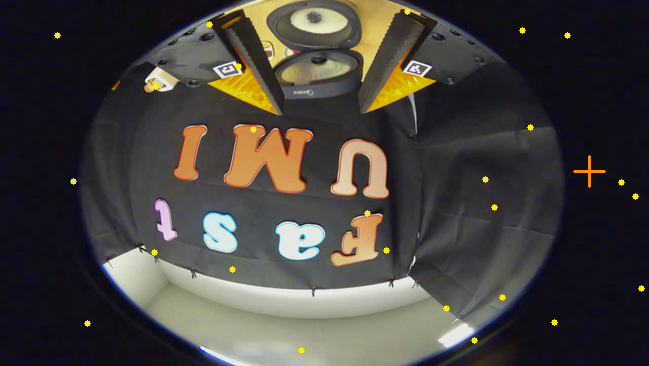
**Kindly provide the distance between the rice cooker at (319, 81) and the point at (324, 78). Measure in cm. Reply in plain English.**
The straight-line distance between the rice cooker at (319, 81) and the point at (324, 78) is 2 centimeters.

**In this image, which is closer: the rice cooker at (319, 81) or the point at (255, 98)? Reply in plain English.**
Looking at the rice cooker at (319, 81) and the point at (255, 98), the camera sits closer to the point at (255, 98).

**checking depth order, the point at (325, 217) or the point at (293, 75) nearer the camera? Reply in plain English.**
Between the point at (293, 75) and the point at (325, 217), the nearer to the camera turns out to be the point at (293, 75).

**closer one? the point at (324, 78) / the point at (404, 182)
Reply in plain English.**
Between the point at (324, 78) and the point at (404, 182), the lens is nearest to the point at (324, 78).

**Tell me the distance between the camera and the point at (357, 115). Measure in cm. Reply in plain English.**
The point at (357, 115) appears at a camera distance of 77 centimeters.

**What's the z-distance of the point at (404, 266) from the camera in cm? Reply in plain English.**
The point at (404, 266) has a depth from the camera of 86 centimeters.

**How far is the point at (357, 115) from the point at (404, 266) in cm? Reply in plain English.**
The segment joining the point at (357, 115) and the point at (404, 266) has a length of 112 centimeters.

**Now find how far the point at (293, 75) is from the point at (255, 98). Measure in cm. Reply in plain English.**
Measured point to point, the point at (255, 98) and the point at (293, 75) are 25 centimeters apart.

